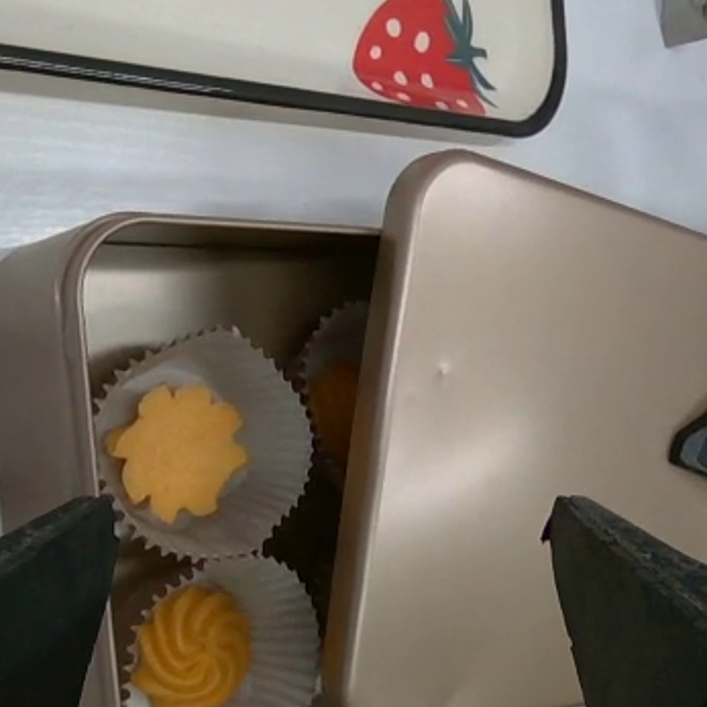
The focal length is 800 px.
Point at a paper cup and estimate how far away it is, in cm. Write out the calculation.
Location: (214, 359)
Endpoints: (168, 347), (239, 553)
Span in the image = sqrt((239 - 168)^2 + (553 - 347)^2) = 218 px
Physical span ≈ 6.6 cm
Distance from the camera = focal length * physical span / span in the image = 800 * 6.6 / 218 = 24.2 cm
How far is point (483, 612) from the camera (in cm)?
26.2
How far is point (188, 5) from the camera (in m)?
0.252
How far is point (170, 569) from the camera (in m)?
0.252
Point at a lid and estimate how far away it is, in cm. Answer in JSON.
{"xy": [557, 329], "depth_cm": 26.4}
